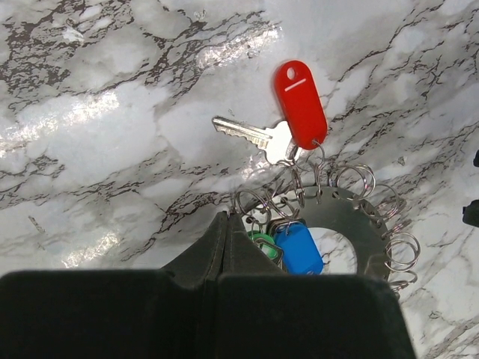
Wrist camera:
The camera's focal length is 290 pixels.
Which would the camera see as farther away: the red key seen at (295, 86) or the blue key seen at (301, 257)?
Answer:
blue key
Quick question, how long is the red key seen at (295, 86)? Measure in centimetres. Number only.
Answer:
4.8
